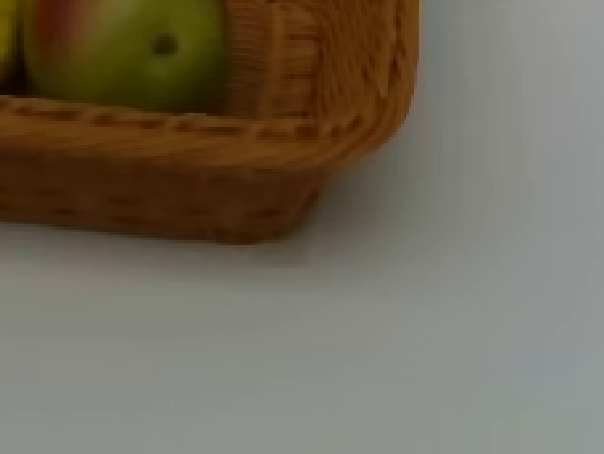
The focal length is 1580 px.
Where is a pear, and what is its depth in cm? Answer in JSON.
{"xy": [127, 22], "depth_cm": 49.3}
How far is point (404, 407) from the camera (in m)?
0.482
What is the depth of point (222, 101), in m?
0.535
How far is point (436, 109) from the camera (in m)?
0.591
